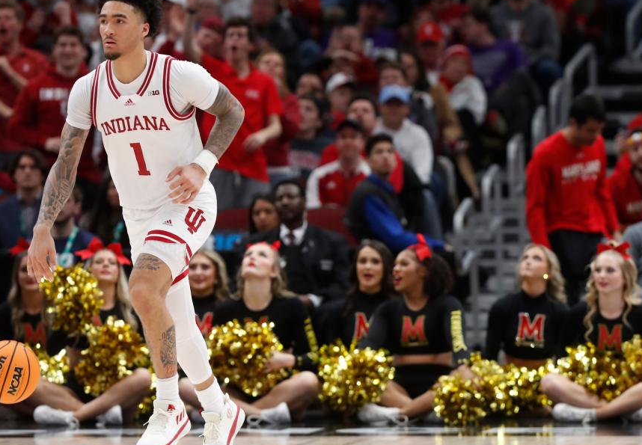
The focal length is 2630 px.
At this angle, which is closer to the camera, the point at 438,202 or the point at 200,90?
the point at 200,90

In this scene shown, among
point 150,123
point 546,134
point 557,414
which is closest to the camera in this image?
point 150,123

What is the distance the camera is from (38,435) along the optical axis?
17423mm

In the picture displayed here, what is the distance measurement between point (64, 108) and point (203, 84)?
1109 cm

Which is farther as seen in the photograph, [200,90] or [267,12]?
[267,12]

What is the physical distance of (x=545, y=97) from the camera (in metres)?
29.9

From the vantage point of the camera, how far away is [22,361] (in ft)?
49.4

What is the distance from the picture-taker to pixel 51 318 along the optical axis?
20048mm

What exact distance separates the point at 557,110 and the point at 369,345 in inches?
404

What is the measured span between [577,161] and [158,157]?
9.40 m

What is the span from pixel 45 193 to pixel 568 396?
240 inches

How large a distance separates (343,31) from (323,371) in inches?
414

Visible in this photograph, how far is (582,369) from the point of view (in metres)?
18.8

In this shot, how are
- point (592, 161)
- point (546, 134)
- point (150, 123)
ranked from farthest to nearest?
point (546, 134) → point (592, 161) → point (150, 123)

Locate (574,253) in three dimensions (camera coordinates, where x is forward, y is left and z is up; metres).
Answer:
(22.22, -2.14, -0.27)

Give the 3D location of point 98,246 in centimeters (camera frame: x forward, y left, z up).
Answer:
(2023, 171, -18)

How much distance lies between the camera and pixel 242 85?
23.9 m

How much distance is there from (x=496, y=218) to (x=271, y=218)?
12.6ft

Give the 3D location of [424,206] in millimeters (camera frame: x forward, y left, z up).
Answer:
(22859, -901, 143)

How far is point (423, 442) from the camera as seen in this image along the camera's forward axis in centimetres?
1619

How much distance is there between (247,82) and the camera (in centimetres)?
2395

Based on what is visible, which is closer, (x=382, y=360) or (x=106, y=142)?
(x=106, y=142)

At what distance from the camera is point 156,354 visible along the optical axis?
13415 millimetres
